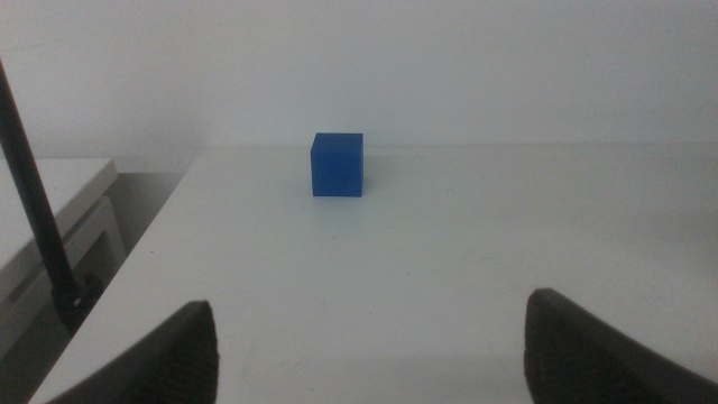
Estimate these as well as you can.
Q: depth from camera for the dark pole at [33, 202]
Measure in cm.
A: 41.3 centimetres
Q: Is it the case that the blue cube at [338, 165] is closer to the camera than the point at [114, 327]? (yes/no)
A: No
Q: How far does the point at [79, 355] lie from the point of view of this shot in cm?
A: 34.3 centimetres
Q: For this image, determine the depth of the point at [371, 189]. Measure in cm.
A: 55.3 centimetres
Q: What distance separates the point at [364, 334] from the camera in cm?
A: 35.6 centimetres
Q: I want to know how far the point at [662, 361] is from the camera. Measure in cm.
A: 8.3 centimetres
